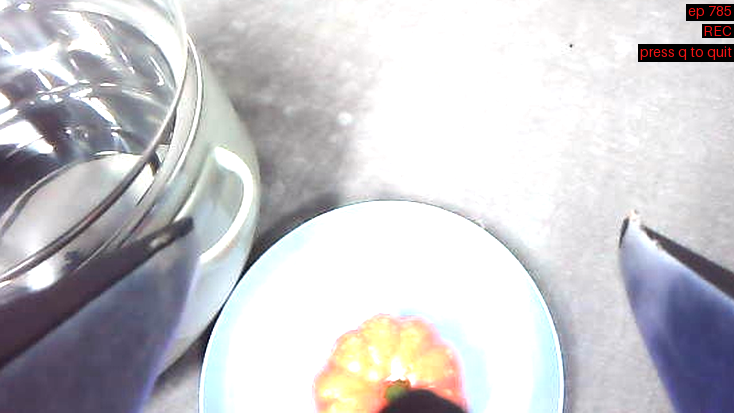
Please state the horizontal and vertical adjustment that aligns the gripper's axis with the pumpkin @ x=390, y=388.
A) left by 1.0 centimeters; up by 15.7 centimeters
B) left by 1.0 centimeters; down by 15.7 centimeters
B) left by 1.0 centimeters; down by 15.7 centimeters
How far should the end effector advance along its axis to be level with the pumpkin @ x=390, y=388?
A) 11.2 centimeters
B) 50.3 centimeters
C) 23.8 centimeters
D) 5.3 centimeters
A) 11.2 centimeters
